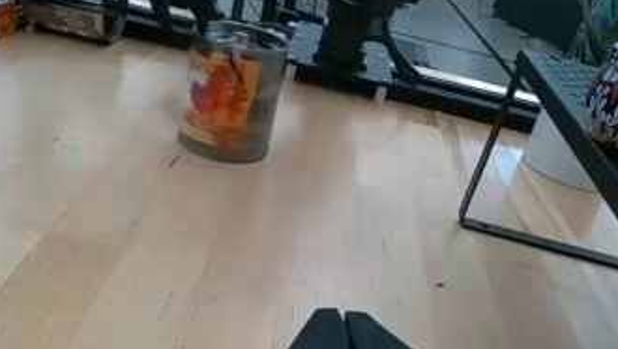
What's the z-distance of point (6, 139) from the camera? (in cm) A rough figure will do. Answer: 43 centimetres
What's the range from the camera to point (167, 107)? (in cm) A rough figure will do. Answer: 54 centimetres
Okay, point (264, 156) versus point (330, 2): which one's closer to the camera? Answer: Point (264, 156)
What's the front-to-back distance from point (233, 158) to point (147, 30), relative to the camera? (in cm) A rough figure will do. Answer: 22 centimetres
